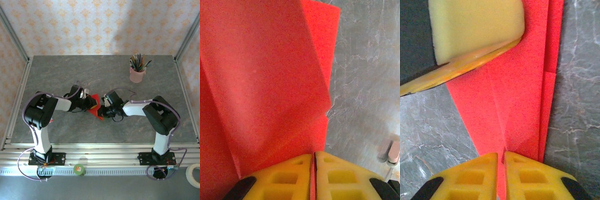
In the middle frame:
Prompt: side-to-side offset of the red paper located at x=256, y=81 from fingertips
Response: Probably 2.1 cm to the left.

